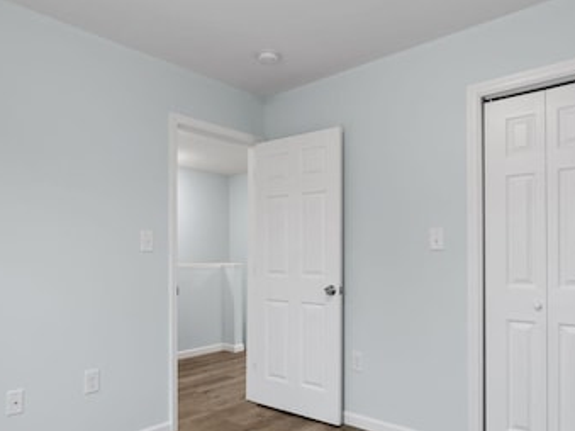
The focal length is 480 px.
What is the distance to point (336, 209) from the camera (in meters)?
3.17

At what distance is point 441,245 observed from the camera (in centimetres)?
276

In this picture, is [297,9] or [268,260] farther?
[268,260]

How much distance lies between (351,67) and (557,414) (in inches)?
91.9

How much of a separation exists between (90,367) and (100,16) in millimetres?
1868

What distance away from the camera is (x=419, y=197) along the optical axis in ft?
9.46

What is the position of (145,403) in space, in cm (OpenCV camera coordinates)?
(-87, 114, 281)

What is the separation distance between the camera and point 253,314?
141 inches

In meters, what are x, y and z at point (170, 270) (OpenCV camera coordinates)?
(-0.74, 0.36, 3.00)

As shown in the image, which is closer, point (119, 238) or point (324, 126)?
point (119, 238)

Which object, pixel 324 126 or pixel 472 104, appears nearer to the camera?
pixel 472 104

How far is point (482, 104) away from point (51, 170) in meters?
2.33

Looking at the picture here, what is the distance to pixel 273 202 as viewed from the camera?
139 inches

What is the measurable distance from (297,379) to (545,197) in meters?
1.94

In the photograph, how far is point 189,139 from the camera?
4801 millimetres

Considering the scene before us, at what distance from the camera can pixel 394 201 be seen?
299 centimetres

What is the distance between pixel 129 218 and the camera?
2.82 metres

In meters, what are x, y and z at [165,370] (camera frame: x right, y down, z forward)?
(-0.77, 0.98, 2.94)

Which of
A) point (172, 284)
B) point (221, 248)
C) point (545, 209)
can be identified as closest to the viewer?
point (545, 209)

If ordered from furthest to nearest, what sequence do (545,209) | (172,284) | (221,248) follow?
(221,248), (172,284), (545,209)

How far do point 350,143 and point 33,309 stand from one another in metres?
2.13

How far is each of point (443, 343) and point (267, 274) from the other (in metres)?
1.36

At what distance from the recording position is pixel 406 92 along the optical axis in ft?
9.81
